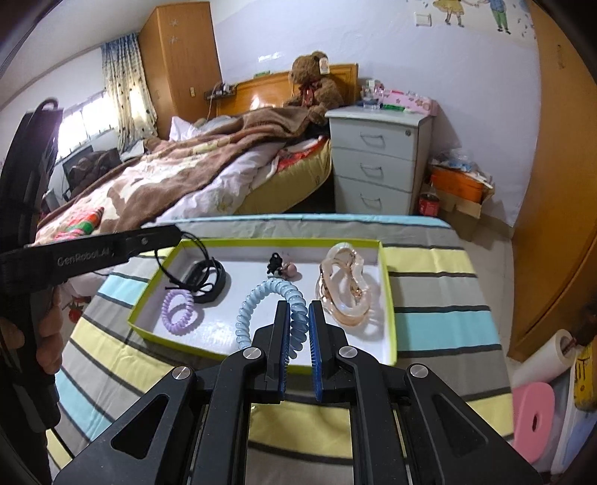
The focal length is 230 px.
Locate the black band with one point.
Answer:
[205,278]

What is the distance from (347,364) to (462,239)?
4.103 ft

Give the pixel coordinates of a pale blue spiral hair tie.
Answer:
[259, 296]

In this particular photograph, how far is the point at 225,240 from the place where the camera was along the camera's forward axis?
296 mm

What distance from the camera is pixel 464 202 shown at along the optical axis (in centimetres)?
86.4

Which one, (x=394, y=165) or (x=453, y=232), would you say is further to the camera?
(x=394, y=165)

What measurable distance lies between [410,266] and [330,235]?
0.122 meters

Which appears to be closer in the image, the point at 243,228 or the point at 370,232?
the point at 370,232

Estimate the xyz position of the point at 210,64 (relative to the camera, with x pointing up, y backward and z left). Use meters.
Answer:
(1.800, -1.553, 0.837)

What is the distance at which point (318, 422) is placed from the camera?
0.486ft

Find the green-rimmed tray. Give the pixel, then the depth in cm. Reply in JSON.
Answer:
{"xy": [384, 284], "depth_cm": 22.4}

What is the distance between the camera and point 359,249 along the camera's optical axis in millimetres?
268

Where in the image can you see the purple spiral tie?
(178,312)

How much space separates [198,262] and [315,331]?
0.784ft

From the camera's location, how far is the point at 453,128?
87.7 centimetres

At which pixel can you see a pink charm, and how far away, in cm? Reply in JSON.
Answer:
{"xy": [291, 270], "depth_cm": 26.6}

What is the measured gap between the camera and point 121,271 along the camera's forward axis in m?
0.326

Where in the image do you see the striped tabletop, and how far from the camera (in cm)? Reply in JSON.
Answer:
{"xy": [440, 299], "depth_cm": 21.9}

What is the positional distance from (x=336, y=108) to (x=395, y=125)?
40.4 centimetres

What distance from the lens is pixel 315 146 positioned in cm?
97.4

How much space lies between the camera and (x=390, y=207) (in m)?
0.960

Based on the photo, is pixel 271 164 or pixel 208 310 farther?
pixel 271 164

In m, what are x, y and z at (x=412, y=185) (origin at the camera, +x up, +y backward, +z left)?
(0.268, -0.832, -0.476)
